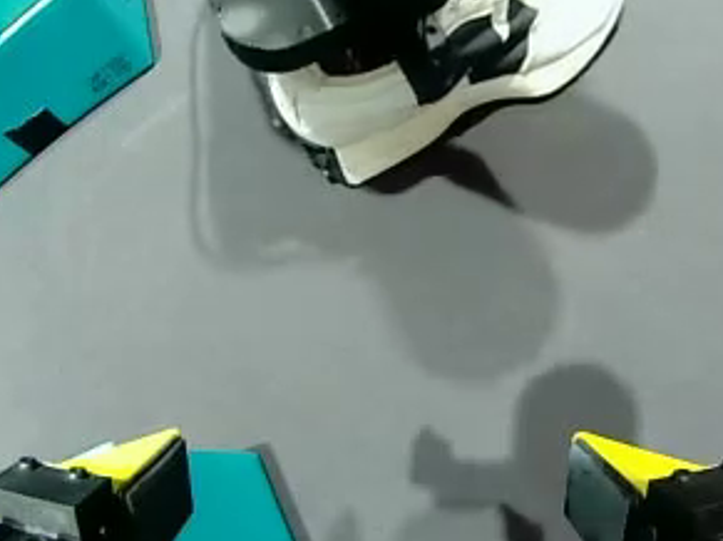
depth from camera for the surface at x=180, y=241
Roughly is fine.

40 centimeters

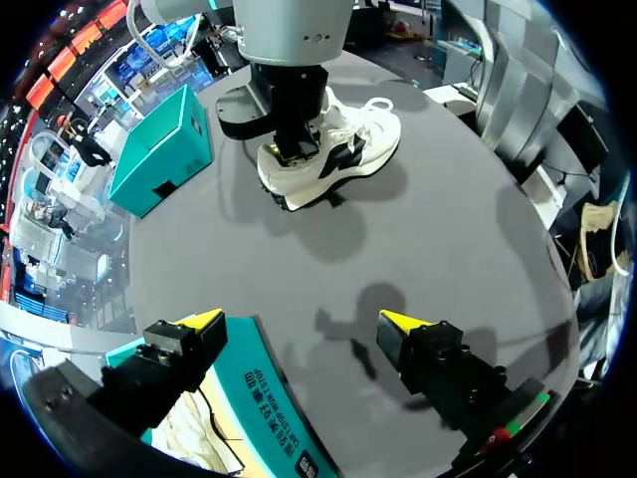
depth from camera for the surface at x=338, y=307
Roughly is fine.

30 centimeters

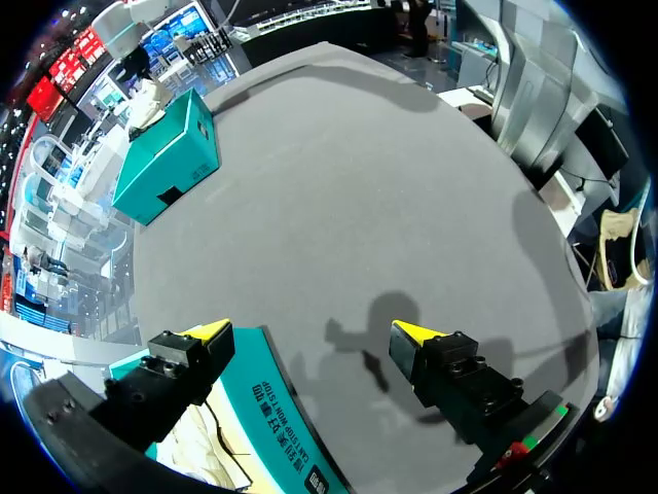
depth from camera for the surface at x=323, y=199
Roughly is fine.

38 centimeters

